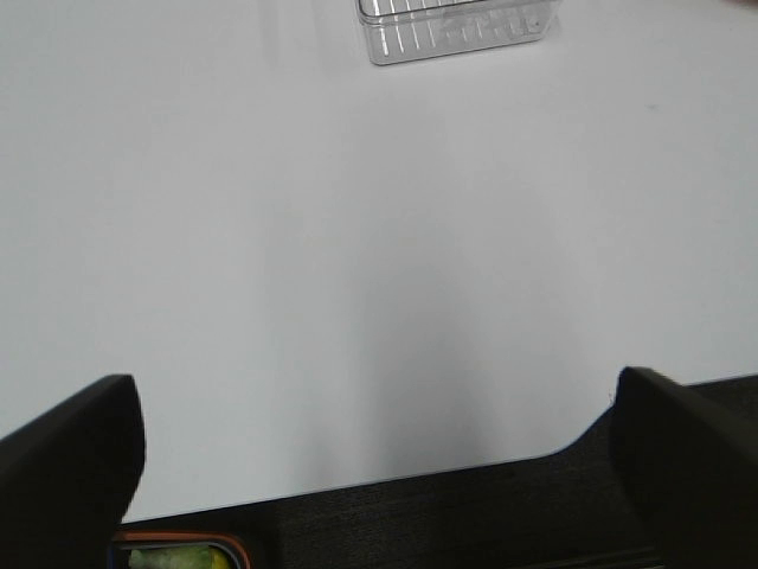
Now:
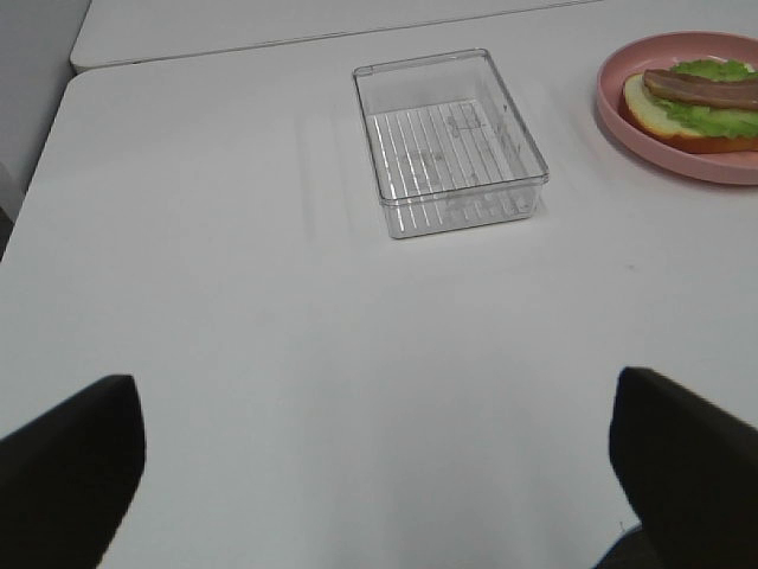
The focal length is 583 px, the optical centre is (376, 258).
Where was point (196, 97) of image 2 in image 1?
out of view
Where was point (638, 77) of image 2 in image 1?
out of view
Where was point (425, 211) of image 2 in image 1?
[416, 32]
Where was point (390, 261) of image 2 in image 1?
[371, 95]
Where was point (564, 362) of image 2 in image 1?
[566, 223]
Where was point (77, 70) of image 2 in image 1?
out of view
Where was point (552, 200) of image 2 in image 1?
[569, 17]
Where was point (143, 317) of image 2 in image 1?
[77, 161]
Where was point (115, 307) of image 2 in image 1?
[41, 148]
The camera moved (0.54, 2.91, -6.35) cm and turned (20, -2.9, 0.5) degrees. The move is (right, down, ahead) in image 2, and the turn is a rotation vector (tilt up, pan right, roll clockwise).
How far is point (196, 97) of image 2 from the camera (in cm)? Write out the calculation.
Match in image 1: out of view, so can't triangulate
Depth ≈ 63.6 cm
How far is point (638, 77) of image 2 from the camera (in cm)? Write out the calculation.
Match in image 1: out of view, so can't triangulate
Depth ≈ 55.5 cm
